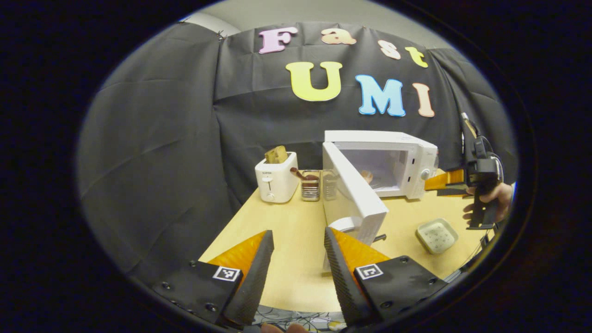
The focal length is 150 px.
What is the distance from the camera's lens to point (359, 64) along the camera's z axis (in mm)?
667

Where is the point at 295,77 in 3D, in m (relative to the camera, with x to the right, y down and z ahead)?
(-0.007, -0.637, 0.743)

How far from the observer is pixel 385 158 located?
24.48 inches

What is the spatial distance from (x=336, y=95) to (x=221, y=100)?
72.7 centimetres

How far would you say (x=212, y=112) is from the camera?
2.451 feet

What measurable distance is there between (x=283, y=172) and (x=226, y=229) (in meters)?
0.32

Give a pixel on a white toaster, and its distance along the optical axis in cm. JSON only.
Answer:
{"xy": [276, 178], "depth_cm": 54.5}

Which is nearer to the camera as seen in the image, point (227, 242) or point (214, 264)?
point (214, 264)

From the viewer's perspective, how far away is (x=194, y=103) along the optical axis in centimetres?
60.1

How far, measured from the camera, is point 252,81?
2.425 ft

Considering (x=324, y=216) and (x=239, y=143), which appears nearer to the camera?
(x=324, y=216)

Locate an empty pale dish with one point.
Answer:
(436,236)

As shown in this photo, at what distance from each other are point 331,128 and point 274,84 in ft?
1.55

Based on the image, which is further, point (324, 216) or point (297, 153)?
point (297, 153)

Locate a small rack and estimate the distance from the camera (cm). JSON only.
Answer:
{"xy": [311, 185], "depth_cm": 57.3}

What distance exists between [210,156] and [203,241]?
0.61 meters

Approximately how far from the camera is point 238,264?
0.08 metres

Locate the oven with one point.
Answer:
(393, 152)

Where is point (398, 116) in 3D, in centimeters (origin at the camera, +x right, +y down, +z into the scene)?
(70.8, -41.1, 78.2)

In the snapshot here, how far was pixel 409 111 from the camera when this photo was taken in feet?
2.43

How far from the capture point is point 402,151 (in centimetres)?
46.7
